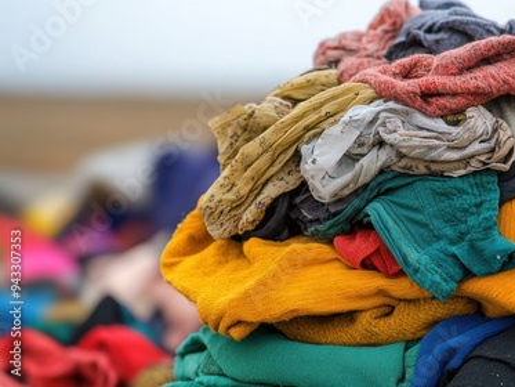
Question: For the log: distance between the teal green garment at 432,225 and the yellow sweater sleeve at 296,289? [m]
Answer: 0.2 meters

Question: Checking: how far is the spot at 493,209 from my camera right now? [m]
Answer: 1.6 meters

Question: depth of the yellow sweater sleeve at 296,289
[m]
Answer: 1.6 meters

Question: Could you check if the teal green garment at 432,225 is closer to the camera than 2.4 meters?
Answer: yes

